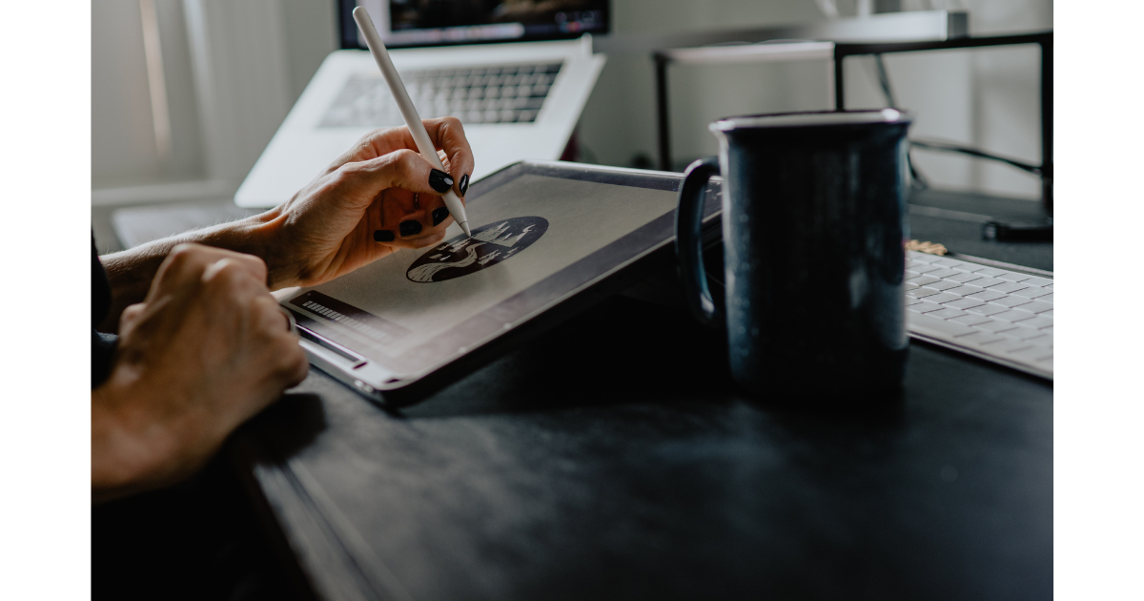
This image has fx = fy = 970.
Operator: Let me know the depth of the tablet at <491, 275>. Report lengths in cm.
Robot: Roughly 52.3 centimeters
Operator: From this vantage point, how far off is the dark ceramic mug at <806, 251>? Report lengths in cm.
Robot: Roughly 40.1 centimeters
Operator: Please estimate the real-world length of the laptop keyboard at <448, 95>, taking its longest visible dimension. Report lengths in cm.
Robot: Roughly 25.8 centimeters
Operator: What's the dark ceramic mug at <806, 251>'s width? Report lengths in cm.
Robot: Roughly 9.4 centimeters
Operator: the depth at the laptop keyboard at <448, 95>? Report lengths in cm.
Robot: Roughly 111.2 centimeters
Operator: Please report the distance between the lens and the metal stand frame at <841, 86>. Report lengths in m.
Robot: Roughly 0.863 meters
